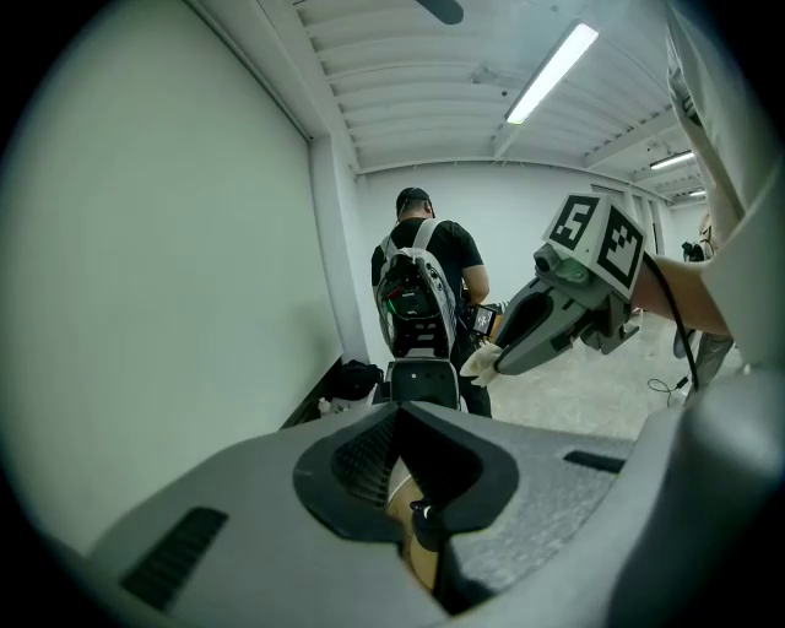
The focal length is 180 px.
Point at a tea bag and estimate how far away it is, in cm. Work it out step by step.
Position in the image: (480, 364)
Opposite edges: (472, 353), (495, 376)
Size in pixels = sqrt((495 - 472)**2 + (376 - 353)**2) = 33 px
Physical size ~ 3.5 cm
Depth = focal length * physical size / size in pixels = 180 * 3.5 / 33 = 19.1 cm
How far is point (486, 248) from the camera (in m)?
2.39
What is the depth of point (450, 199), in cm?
229.9
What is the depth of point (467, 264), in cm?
77.3
